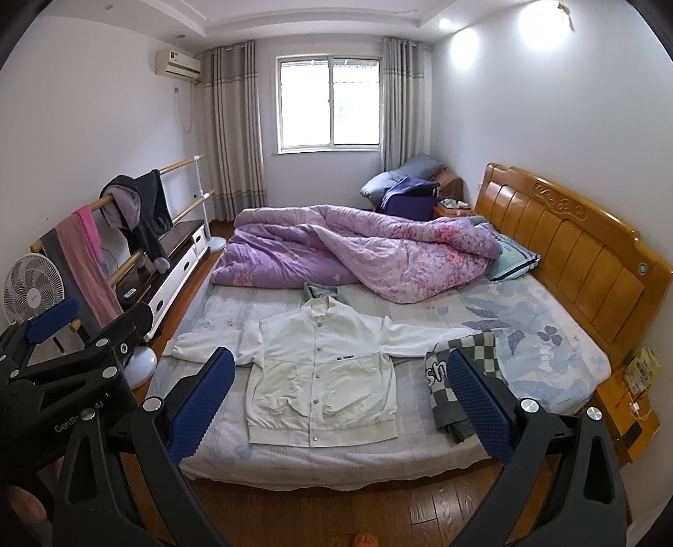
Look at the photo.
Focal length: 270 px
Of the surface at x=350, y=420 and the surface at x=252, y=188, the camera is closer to the surface at x=350, y=420.
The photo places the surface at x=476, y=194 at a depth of 8 ft.
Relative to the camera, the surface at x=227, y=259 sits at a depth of 5 ft.
